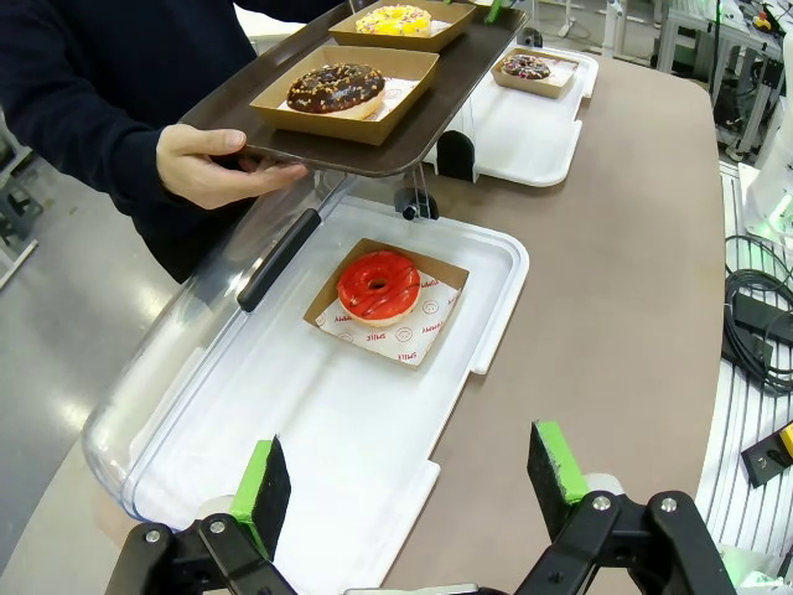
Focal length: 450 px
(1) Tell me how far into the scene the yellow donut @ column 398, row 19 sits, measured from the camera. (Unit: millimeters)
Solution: 459 mm
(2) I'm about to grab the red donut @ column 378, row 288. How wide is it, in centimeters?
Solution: 9.2 cm
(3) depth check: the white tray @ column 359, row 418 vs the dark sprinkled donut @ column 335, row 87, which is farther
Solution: the white tray
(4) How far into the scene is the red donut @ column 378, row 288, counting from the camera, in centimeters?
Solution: 49.4 cm
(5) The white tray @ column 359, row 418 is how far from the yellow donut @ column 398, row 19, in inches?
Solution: 17.9 in
